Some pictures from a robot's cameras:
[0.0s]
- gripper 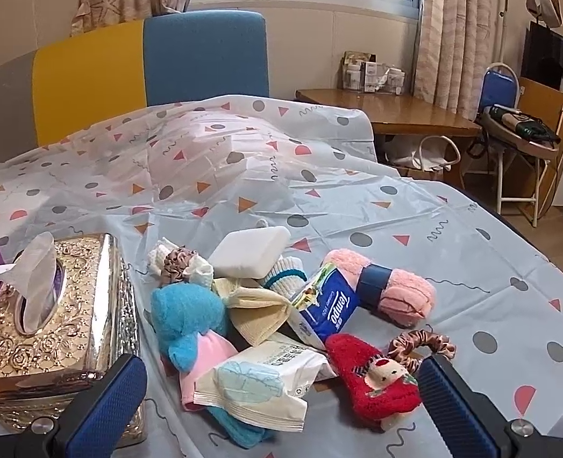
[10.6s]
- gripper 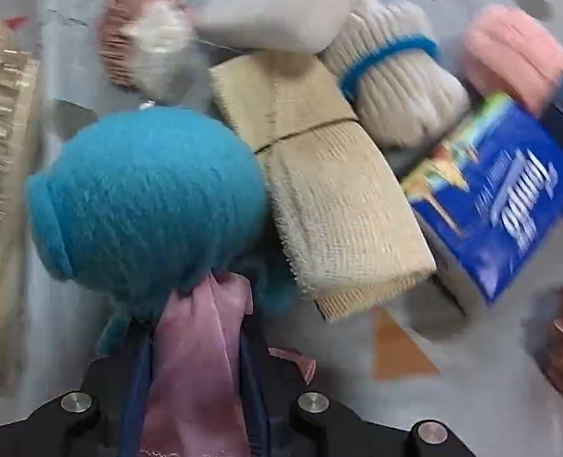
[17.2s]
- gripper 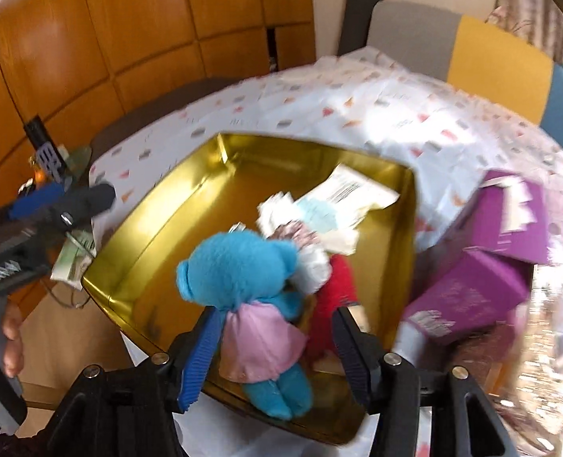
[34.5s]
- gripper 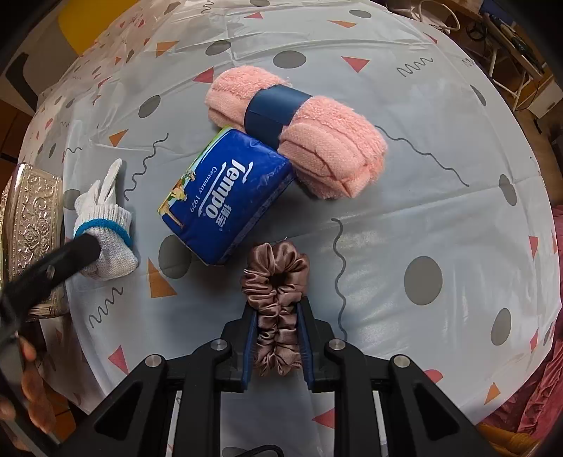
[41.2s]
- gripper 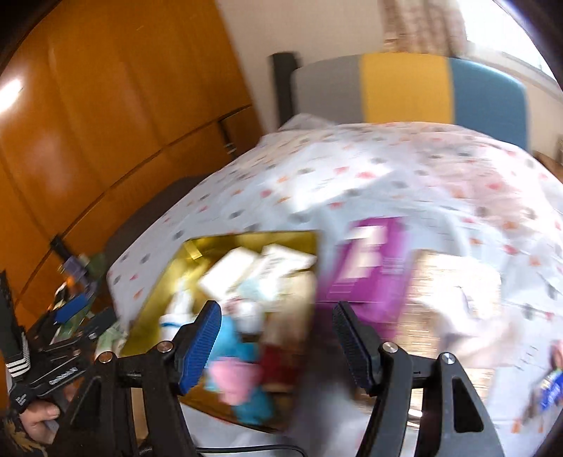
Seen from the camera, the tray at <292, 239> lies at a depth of 35.1 cm.
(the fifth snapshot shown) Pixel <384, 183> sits 45.3 cm from the camera.
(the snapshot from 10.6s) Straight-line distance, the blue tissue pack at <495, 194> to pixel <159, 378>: 11.8 cm.
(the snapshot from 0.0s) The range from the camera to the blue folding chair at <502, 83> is 140.9 cm.
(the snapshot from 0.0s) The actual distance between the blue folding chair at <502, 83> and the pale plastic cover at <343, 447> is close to 194.8 cm.
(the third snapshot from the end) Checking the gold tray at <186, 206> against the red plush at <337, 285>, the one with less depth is the red plush.
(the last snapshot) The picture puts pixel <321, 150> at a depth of 57.2 cm.
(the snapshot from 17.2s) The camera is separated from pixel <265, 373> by 15.0 cm.
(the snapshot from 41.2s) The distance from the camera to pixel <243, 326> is 24.6 cm.
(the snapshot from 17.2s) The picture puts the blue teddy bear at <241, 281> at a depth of 16.2 cm.
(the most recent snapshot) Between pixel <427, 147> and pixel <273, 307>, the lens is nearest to pixel <273, 307>.
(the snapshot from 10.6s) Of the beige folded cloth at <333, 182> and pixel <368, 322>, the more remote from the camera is pixel <368, 322>.
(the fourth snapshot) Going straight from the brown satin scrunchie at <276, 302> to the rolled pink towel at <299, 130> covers 8.9 cm.
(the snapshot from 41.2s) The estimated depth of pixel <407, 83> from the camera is 54.9 cm.
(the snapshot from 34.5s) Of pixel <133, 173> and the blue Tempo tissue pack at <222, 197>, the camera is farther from pixel <133, 173>.
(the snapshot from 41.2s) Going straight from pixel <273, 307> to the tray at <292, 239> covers 12.1 cm.
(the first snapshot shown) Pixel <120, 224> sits 45.2 cm from the camera.
